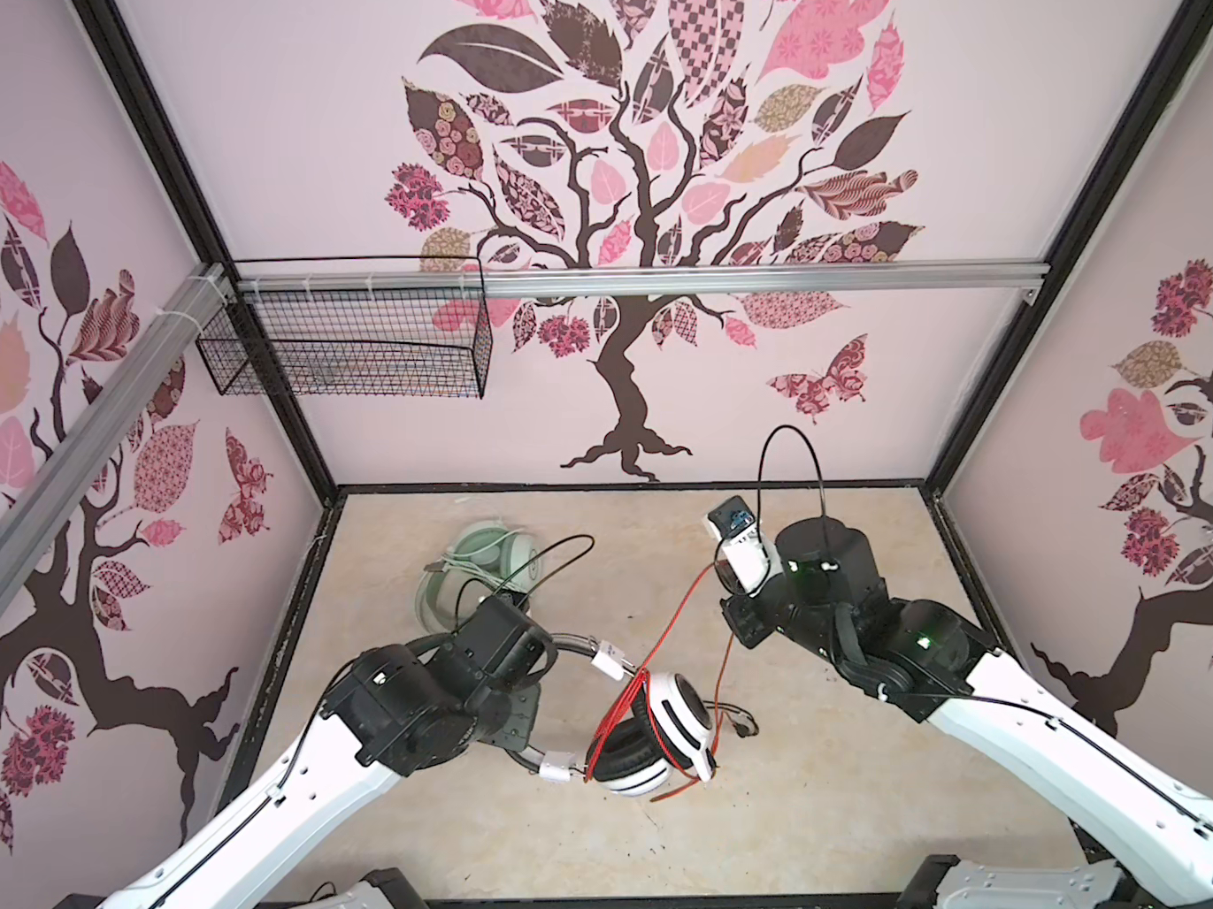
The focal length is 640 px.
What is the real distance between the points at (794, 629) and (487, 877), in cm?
52.6
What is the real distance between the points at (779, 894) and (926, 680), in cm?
47.8
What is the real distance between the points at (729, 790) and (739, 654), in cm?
21.3
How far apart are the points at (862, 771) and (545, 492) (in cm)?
71.6
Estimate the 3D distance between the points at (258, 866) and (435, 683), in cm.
15.2
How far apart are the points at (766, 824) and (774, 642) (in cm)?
28.0
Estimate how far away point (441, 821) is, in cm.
85.5
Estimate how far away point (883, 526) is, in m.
1.176
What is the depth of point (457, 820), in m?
0.855
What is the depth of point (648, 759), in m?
0.640
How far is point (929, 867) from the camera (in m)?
0.689
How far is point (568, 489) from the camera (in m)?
1.232
